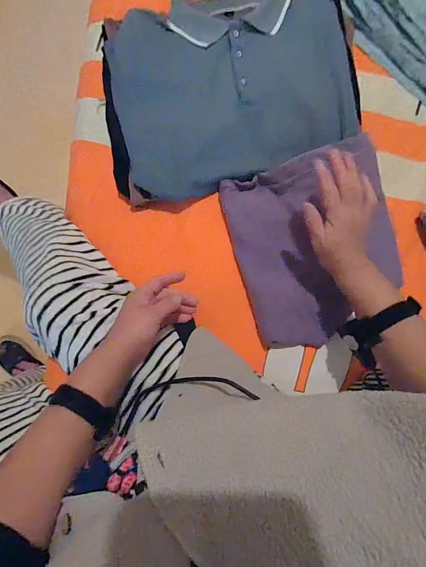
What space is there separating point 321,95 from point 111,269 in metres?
0.442

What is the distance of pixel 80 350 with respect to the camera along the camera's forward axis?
424 millimetres

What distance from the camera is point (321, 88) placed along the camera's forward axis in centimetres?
52.7

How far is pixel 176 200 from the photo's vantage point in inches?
20.95

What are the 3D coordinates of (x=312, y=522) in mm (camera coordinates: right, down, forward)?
(56, 134, 177)

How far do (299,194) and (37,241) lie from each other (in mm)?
421

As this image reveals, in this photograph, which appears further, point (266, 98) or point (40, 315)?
point (266, 98)

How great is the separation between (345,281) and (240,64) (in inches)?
15.07

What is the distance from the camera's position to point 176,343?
0.443 metres

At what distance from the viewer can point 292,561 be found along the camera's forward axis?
166 millimetres

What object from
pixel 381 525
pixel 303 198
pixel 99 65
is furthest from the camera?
pixel 99 65

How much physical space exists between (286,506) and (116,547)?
0.366ft

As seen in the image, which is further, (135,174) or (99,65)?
(99,65)

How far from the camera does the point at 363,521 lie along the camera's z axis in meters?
0.168

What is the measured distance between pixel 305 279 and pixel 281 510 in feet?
1.207

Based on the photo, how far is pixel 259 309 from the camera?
0.514 meters

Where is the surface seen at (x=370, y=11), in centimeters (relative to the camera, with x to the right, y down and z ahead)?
(27.6, -47.8, 57.8)

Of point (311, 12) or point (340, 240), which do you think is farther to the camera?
point (311, 12)

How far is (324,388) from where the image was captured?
1.707 ft

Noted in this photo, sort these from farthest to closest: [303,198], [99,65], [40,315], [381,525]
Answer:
[99,65] → [303,198] → [40,315] → [381,525]

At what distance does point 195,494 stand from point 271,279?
355 millimetres

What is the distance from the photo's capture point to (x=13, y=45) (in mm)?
1306

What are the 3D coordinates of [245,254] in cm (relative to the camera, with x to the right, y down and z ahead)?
(5.2, -4.6, 51.6)
